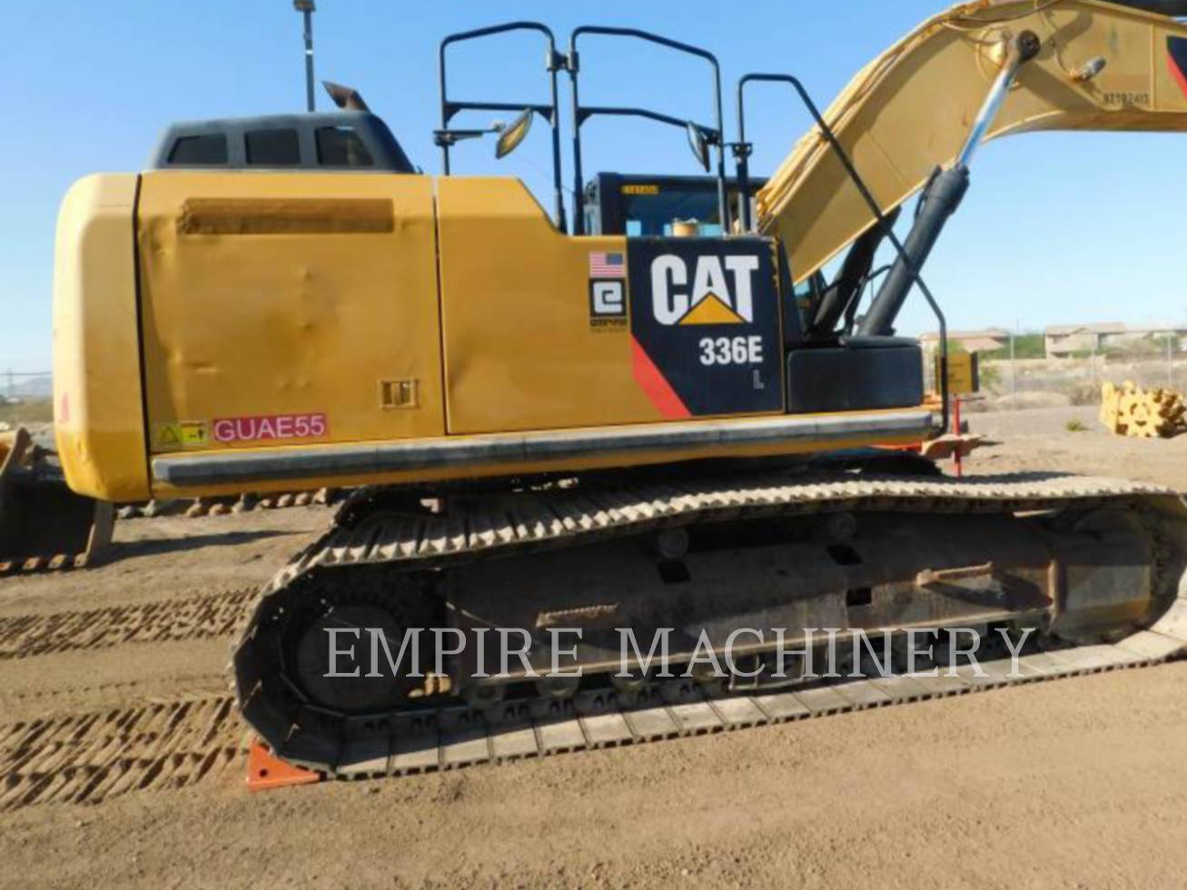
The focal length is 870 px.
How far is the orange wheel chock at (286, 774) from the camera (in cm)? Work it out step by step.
Edge pixels: (251, 744), (320, 781)
Physical span ≈ 32.6 cm
Span in the image = √((320 - 251)² + (781 - 744)²) = 78 px
Depth = focal length × physical span / span in the image = 870 × 32.6 / 78 = 363.6 cm
